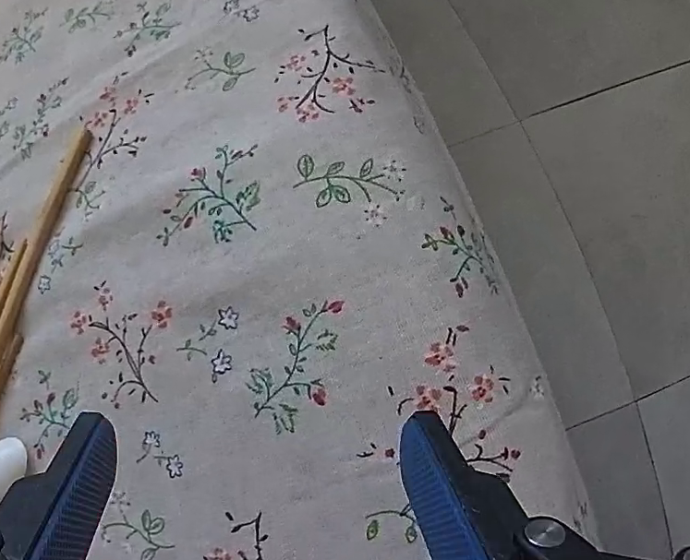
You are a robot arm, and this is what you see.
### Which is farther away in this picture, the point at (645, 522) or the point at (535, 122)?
Farther: the point at (535, 122)

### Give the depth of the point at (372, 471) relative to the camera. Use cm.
About 19.4cm.

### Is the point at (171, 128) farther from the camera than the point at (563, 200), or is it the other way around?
That's the point at (563, 200).

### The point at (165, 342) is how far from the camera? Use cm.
Depth: 22.5cm.

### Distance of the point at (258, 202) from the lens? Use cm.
23.0cm from the camera.

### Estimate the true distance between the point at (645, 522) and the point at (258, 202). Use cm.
Looks like 45.2cm.

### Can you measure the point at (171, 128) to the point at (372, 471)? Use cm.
I get 17.9cm.

